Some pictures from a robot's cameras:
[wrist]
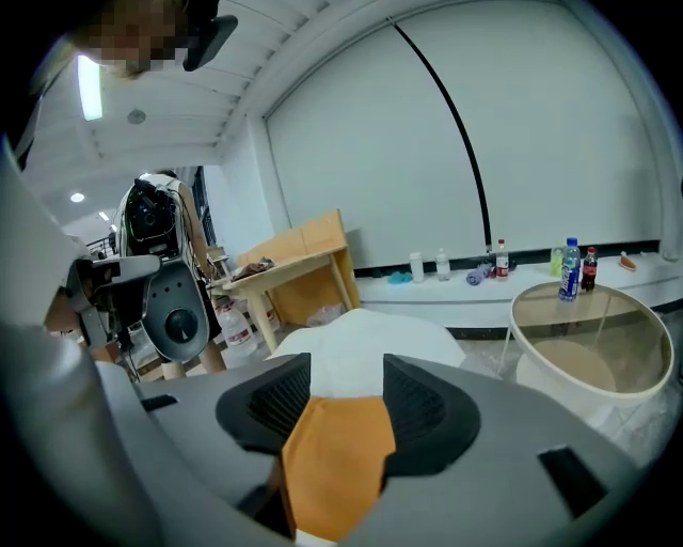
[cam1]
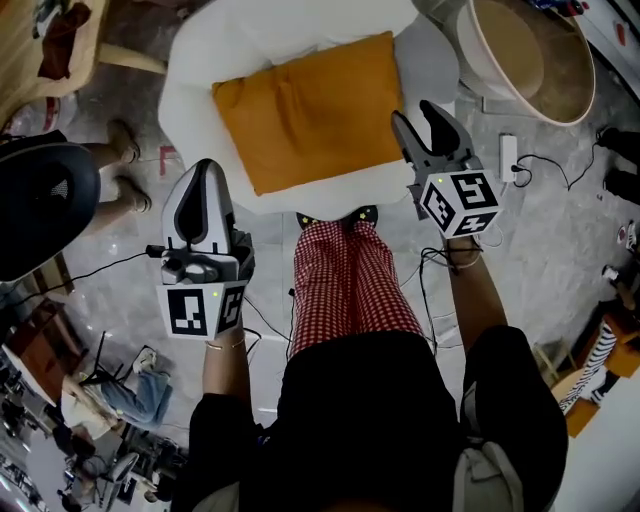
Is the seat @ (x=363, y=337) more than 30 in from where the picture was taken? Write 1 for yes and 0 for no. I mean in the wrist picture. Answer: 0
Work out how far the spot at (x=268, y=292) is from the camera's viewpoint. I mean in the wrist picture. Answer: The spot at (x=268, y=292) sits about 72.9 in away.
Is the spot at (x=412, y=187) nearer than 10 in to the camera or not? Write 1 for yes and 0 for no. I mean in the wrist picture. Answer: 0
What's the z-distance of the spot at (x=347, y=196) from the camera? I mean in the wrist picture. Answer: I'd say 48.0 in.
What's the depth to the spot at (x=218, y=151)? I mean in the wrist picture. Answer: 74.8 in.
